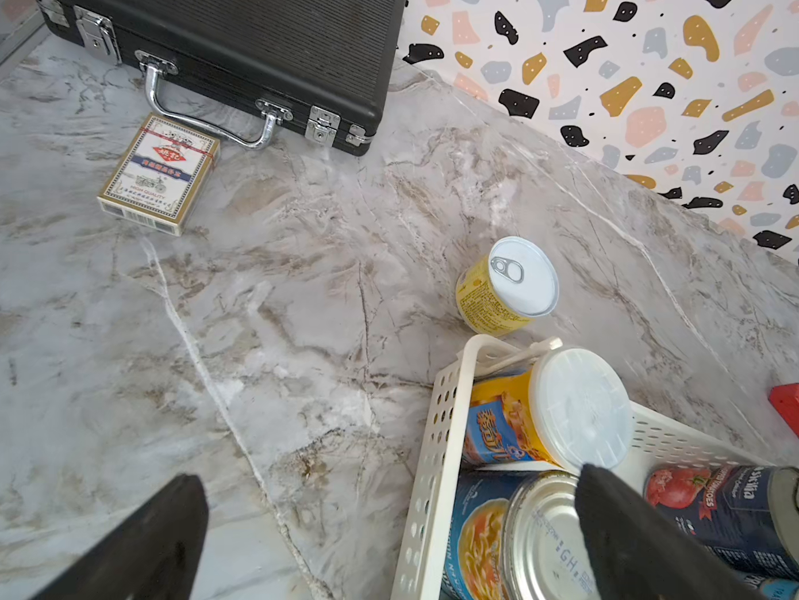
fingertip plane to the yellow can seen at x=507, y=290:
23.4 cm.
fingertip plane to the basket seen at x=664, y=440:
17.7 cm.
fingertip plane to the black briefcase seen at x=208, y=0:
34.6 cm.
